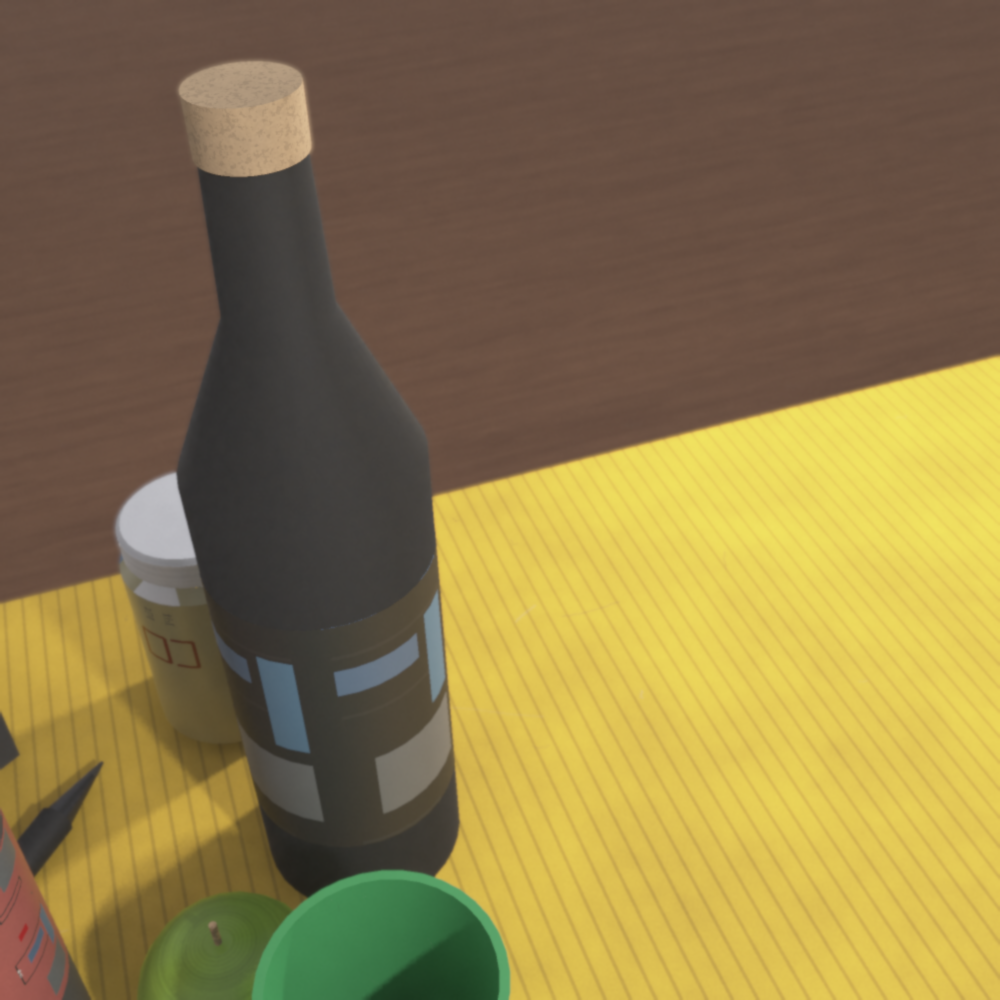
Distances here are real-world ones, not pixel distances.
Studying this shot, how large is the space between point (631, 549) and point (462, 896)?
279mm

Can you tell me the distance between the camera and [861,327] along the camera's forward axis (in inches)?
76.74

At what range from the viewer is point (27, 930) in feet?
1.225

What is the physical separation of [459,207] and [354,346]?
79.57 inches

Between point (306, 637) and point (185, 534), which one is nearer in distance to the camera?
point (306, 637)

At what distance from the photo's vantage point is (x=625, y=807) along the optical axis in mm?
497

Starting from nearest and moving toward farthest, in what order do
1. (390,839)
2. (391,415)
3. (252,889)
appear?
(391,415)
(390,839)
(252,889)

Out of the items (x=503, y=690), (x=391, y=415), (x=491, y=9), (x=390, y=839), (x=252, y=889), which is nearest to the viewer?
(x=391, y=415)

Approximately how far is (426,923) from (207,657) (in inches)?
6.29

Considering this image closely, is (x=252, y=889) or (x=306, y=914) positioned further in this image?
(x=252, y=889)

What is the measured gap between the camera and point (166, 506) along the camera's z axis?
48.3 centimetres

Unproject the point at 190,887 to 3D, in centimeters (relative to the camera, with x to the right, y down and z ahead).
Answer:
(-11.9, 14.8, 47.5)

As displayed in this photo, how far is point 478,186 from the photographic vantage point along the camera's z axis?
2.368 meters

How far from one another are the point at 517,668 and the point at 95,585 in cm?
21.4

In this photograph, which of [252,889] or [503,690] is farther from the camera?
[503,690]

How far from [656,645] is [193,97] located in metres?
0.345

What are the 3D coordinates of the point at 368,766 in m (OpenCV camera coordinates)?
(-0.044, 0.089, 0.414)

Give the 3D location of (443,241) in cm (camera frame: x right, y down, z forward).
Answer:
(-10.1, -46.0, 220.5)

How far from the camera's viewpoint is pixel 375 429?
1.148 feet

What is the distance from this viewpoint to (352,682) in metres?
0.387

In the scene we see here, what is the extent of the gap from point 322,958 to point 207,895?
116 mm

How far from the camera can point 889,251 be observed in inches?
83.86

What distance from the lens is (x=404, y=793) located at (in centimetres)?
43.2
